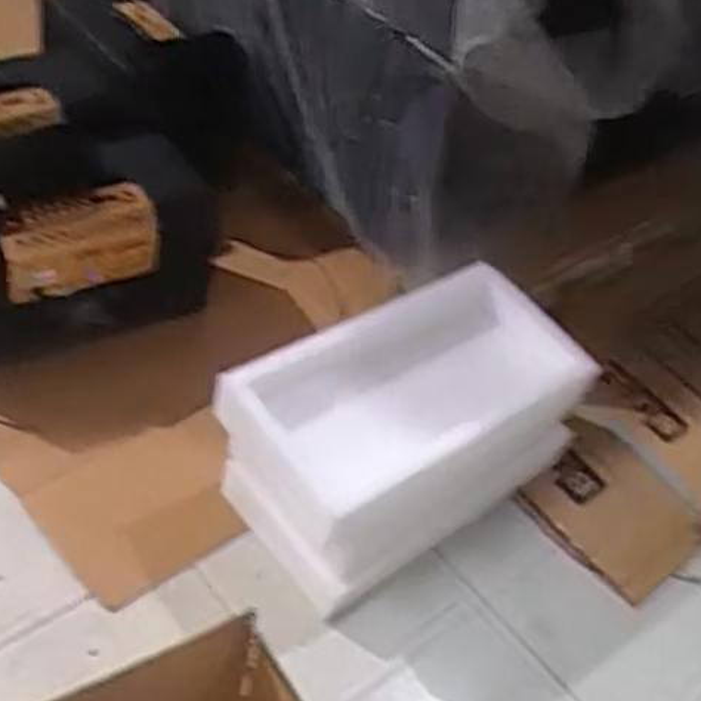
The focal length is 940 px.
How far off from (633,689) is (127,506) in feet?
2.98

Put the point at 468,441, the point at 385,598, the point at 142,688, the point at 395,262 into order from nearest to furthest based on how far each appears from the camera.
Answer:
the point at 142,688
the point at 468,441
the point at 385,598
the point at 395,262

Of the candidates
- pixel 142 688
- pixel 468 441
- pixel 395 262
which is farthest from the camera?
pixel 395 262

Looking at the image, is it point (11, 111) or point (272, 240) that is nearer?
point (11, 111)

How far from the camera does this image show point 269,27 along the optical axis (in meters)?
1.87

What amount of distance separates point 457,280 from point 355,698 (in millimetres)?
720

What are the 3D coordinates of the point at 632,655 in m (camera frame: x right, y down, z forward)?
(0.489, 0.530, 1.626)

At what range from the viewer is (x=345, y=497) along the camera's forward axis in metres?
1.38

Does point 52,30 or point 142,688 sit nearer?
point 142,688

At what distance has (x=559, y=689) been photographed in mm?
1562

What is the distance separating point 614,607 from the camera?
1680 mm

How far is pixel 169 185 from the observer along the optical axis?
5.564 feet

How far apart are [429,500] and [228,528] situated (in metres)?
0.35

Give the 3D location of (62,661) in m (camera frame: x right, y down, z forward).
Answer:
(-0.439, 0.475, 1.434)

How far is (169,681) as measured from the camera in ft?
2.80

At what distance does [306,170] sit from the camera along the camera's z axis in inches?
80.33

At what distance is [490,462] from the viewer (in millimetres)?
1539

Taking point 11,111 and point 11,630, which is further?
point 11,111

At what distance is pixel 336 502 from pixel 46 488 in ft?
1.76

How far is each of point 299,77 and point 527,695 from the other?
1.23 m

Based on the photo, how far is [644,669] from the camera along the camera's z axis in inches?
63.52

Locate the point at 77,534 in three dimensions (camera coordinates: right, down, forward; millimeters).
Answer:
(-449, 303, 1549)

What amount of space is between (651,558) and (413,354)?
59.1cm
